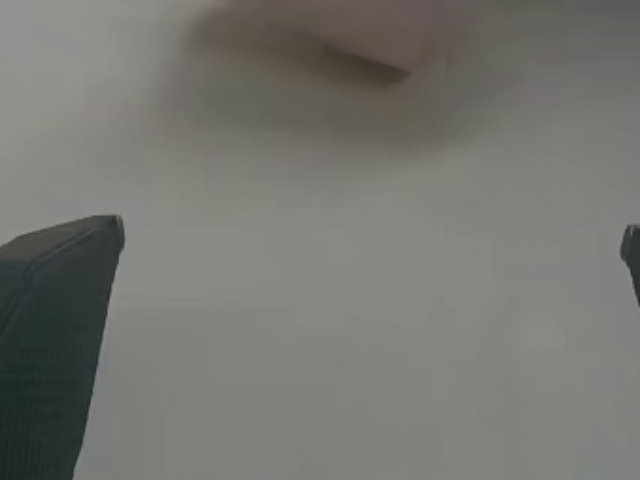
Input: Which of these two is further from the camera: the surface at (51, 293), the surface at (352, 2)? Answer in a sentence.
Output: In terms of distance to the camera, between the surface at (51, 293) and the surface at (352, 2) the larger belongs to the surface at (352, 2).
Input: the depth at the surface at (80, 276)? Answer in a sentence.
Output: The image puts the surface at (80, 276) at a depth of 3.4 inches.
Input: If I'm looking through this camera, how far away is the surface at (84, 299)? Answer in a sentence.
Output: The surface at (84, 299) is at a depth of 3.5 inches.
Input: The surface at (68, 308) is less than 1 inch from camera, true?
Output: Nope
